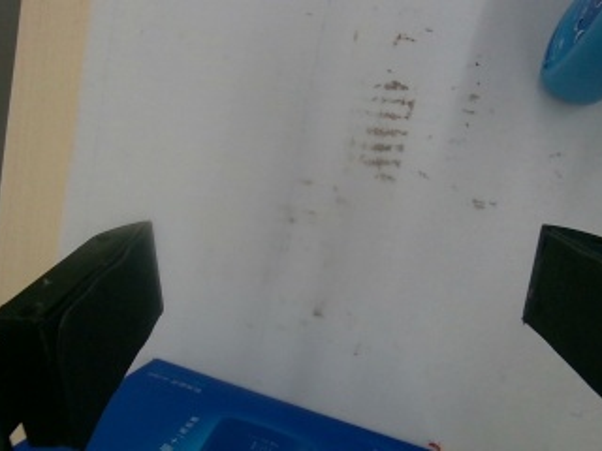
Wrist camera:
(1) what depth is the spot at pixel x=377, y=331 at
Tell me briefly.
Solution: Its depth is about 0.312m.
(2) What's the distance from my viewpoint to the spot at pixel x=89, y=209? Tell me briefly.
Solution: Its depth is about 0.358m.
(3) Let me know the depth of the spot at pixel x=183, y=194. Tell me briefly.
Solution: Close to 0.338m.
(4) Estimate the camera's range to the spot at pixel x=123, y=217. Tell me briefly.
Solution: 0.352m, roughly.
(5) distance from camera to the spot at pixel x=384, y=136? Tell me briefly.
Solution: Roughly 0.299m.
